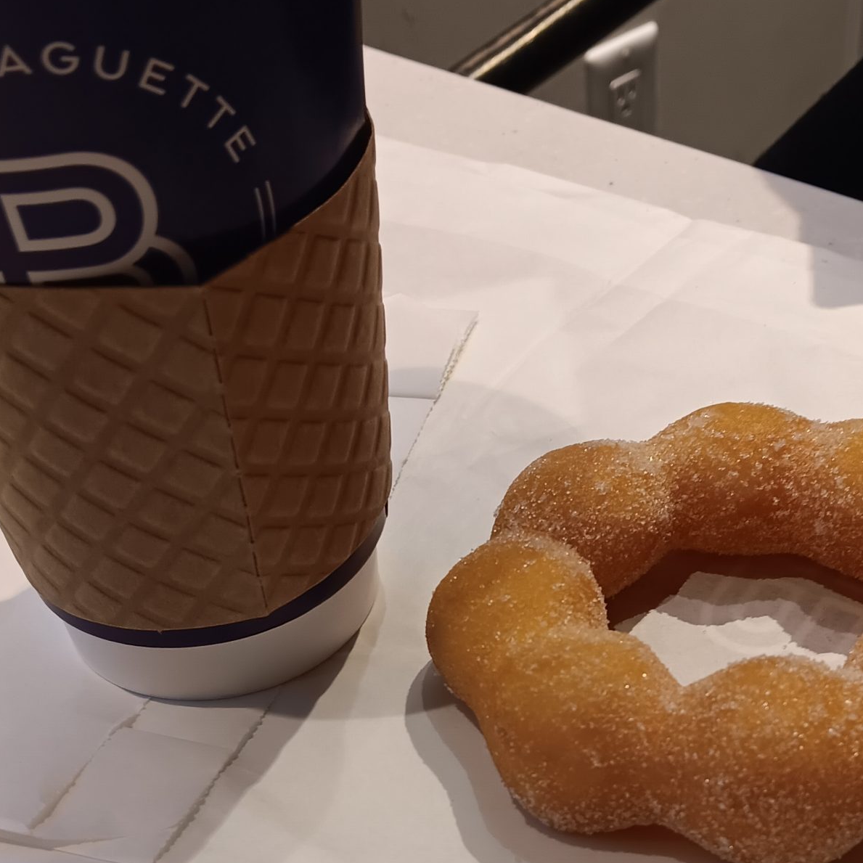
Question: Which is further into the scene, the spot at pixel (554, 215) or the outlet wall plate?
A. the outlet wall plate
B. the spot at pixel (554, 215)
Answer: A

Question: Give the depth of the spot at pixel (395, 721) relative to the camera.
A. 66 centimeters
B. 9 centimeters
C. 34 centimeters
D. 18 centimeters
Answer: A

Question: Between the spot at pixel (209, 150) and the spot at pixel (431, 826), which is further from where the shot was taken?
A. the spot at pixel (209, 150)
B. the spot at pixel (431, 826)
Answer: B

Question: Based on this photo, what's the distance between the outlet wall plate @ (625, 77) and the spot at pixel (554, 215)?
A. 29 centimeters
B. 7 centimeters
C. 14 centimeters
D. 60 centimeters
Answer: D

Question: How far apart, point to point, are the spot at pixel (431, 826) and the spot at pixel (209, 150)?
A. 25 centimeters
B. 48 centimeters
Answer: A

